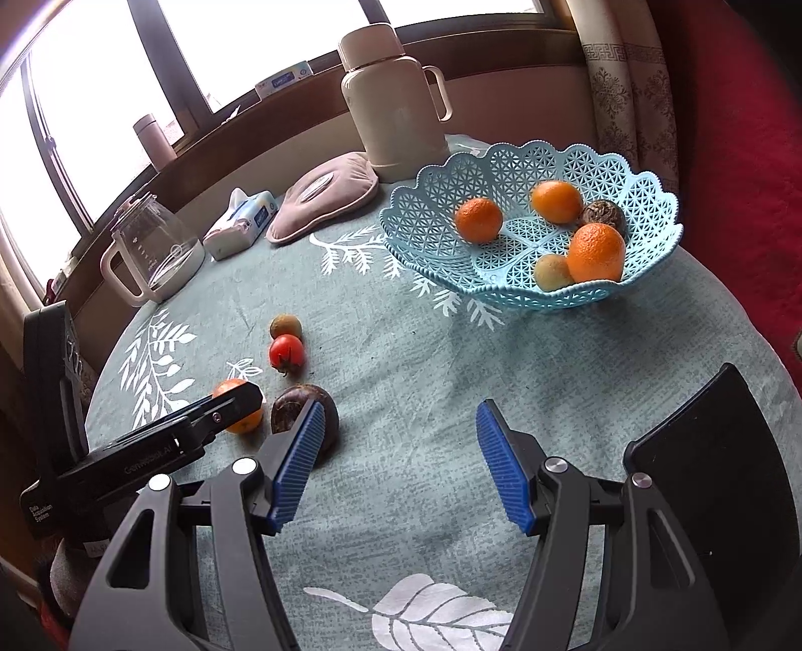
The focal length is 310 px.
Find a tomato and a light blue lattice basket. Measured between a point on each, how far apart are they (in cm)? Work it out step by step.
Tomato: pixel (285, 353), depth: about 20.5 cm
Light blue lattice basket: pixel (494, 272), depth: about 21.6 cm
Difference across the image: about 16.1 cm
Depth difference = 21.6 - 20.5 = 1.1 cm
Distance = sqrt(difference across the image^2 + depth difference^2) = sqrt(16.1^2 + 1.1^2) = 16.1 cm
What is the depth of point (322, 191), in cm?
38.4
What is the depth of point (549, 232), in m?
0.226
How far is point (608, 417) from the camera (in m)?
0.120
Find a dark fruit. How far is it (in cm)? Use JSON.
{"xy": [288, 405], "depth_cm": 16.2}
